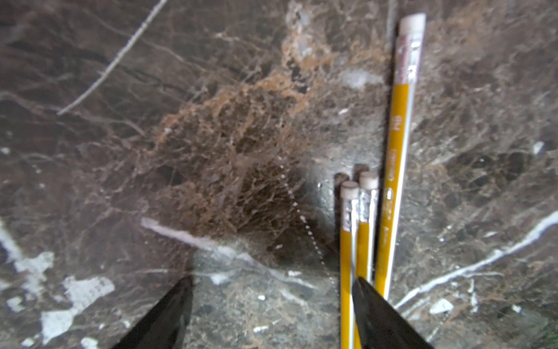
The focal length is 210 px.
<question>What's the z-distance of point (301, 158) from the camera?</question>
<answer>84 mm from the camera.</answer>
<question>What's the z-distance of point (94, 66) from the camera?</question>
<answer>64 mm from the camera.</answer>
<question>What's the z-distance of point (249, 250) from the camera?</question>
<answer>95 mm from the camera.</answer>
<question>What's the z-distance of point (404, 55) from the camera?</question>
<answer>72 mm from the camera.</answer>
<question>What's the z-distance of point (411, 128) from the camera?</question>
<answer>86 mm from the camera.</answer>
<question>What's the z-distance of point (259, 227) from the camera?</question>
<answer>91 mm from the camera.</answer>
